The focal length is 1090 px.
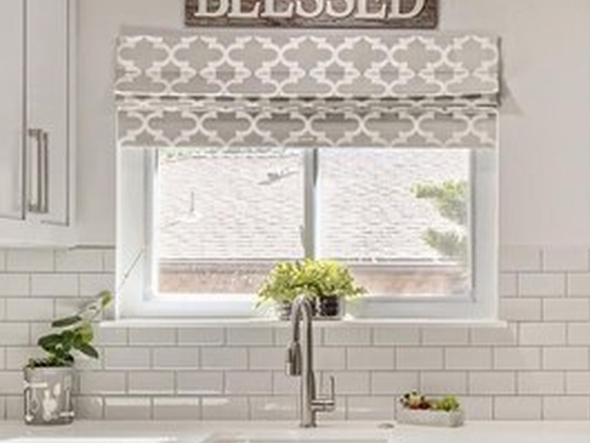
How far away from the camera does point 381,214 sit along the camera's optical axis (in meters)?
3.44

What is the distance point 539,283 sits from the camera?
129 inches

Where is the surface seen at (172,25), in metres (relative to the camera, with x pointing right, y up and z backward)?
(-0.37, 0.59, -3.46)

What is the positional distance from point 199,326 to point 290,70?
2.70 ft

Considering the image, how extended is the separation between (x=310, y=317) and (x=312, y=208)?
17.3 inches

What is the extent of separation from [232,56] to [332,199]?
0.53 metres

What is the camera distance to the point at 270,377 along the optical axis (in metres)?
3.36

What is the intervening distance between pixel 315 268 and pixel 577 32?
1076mm

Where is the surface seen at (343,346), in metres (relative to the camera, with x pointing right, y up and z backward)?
(0.15, -0.38, -3.33)

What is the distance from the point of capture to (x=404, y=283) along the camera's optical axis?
135 inches

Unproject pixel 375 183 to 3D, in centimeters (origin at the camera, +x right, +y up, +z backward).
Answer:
(25, 12, -345)

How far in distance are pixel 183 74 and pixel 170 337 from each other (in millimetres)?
795

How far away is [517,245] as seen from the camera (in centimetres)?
329

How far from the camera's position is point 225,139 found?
3.38 m

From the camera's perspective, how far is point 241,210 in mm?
3496

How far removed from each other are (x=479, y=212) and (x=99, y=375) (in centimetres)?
127

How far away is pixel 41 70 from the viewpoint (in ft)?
10.4

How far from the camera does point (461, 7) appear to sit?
3.35m
